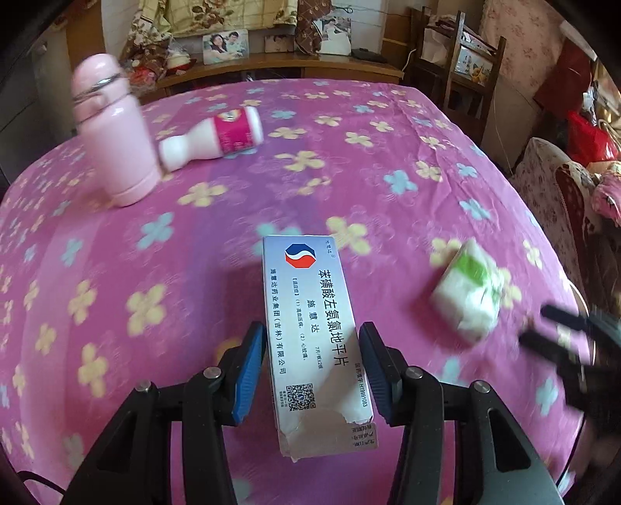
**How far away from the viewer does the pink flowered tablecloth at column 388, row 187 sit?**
22 cm

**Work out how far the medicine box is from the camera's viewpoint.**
10 cm

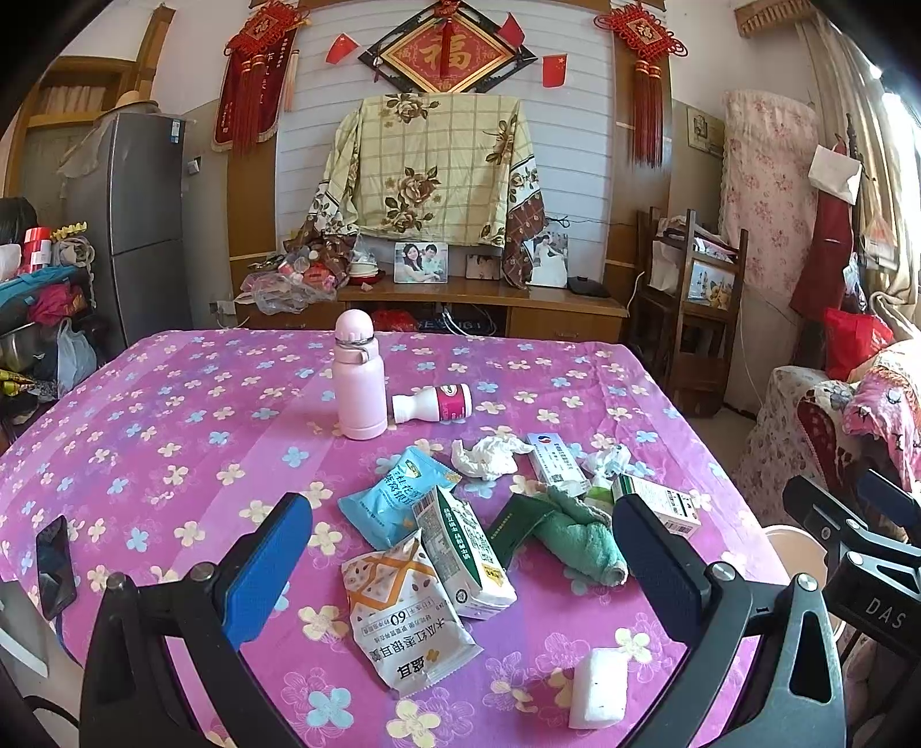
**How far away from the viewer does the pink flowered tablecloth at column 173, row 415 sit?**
47 cm

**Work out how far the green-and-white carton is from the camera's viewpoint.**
25 cm

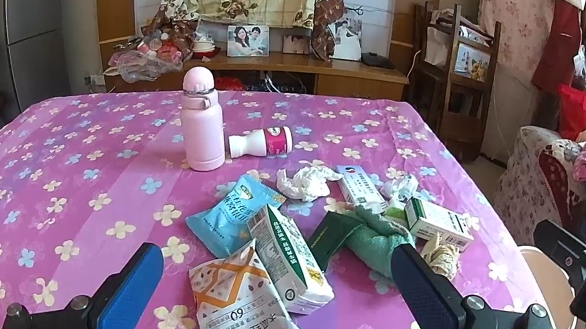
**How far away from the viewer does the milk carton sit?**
24 cm

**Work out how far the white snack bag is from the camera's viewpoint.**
21 cm

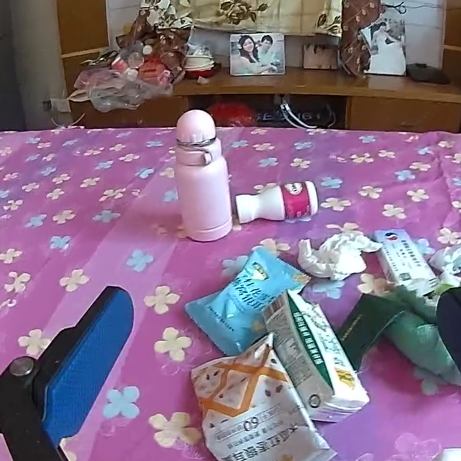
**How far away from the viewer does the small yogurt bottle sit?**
48 cm

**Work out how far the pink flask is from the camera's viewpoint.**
42 cm

